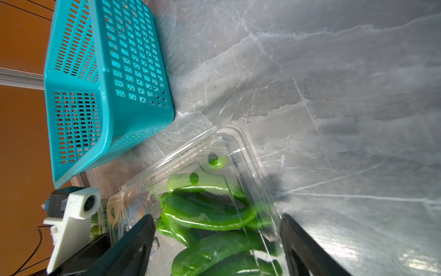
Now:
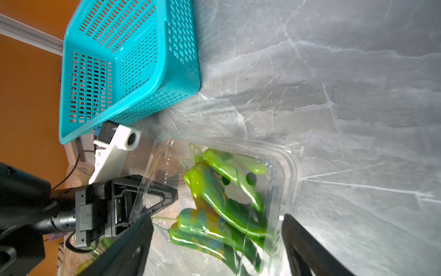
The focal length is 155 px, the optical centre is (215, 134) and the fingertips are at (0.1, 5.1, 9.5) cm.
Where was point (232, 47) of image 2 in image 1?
[196, 54]
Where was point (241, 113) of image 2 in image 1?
[216, 125]
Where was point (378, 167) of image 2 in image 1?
[372, 172]
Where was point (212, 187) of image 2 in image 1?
[190, 213]
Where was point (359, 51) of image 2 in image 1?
[327, 33]
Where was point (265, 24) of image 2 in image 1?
[224, 22]
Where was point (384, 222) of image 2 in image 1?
[389, 239]
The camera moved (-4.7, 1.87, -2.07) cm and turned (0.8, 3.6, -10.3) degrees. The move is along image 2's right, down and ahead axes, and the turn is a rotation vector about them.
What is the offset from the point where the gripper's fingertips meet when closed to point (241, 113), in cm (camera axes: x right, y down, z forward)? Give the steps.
In image 1: (216, 125)
Lens distortion: small
With the camera's turn undone = (216, 125) rotated by (-0.8, -3.6, 10.3) degrees = (208, 127)
Parallax in x = 208 - 241 = -33 px
Pixels from centre = 208 - 215 = -7 px
Depth = (focal length * move right - pixels from centre * move ahead) / parallax = (155 * (-4.7) - (-7) * (-2.07)) / (-33) = (-728.5 - 14.49) / (-33) = -742.99 / (-33) = 22.5 cm
Right of the camera ≈ 3.8 cm
Down from the camera ≈ -2.9 cm
From the fingertips = (right, down, depth) - fingertips = (3.8, -2.9, 22.5) - (0.1, 5.1, 9.5) = (3.7, -8.0, 13.0) cm
Between the fingers? no
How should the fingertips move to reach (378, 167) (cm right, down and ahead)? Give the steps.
In image 1: (372, 172)
Lens distortion: small
With the camera's turn undone = (372, 172) rotated by (-0.8, -3.6, 10.3) degrees = (345, 197)
Parallax in x = 345 - 378 = -33 px
Pixels from centre = 345 - 215 = 130 px
Depth = (focal length * move right - pixels from centre * move ahead) / parallax = (155 * (-4.7) - 130 * (-2.07)) / (-33) = (-728.5 - (-269.1)) / (-33) = -459.4 / (-33) = 13.9 cm
Right of the camera ≈ 14.6 cm
Down from the camera ≈ 2.8 cm
From the fingertips = (right, down, depth) - fingertips = (14.6, 2.8, 13.9) - (0.1, 5.1, 9.5) = (14.5, -2.3, 4.4) cm
Between the fingers? no
